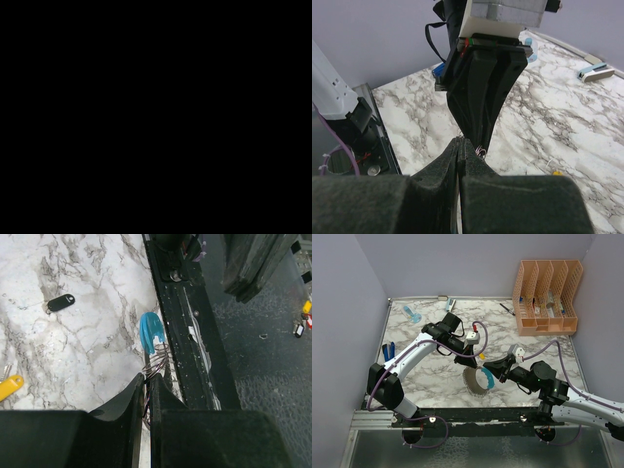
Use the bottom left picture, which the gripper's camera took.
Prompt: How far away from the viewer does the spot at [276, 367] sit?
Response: 18.7in

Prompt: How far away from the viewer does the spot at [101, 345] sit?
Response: 13.7in

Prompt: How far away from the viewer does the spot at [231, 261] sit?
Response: 3.6in

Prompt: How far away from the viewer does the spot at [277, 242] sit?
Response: 3.0in

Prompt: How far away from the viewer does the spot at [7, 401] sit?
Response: 11.1in

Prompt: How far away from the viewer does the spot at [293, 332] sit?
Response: 20.8in

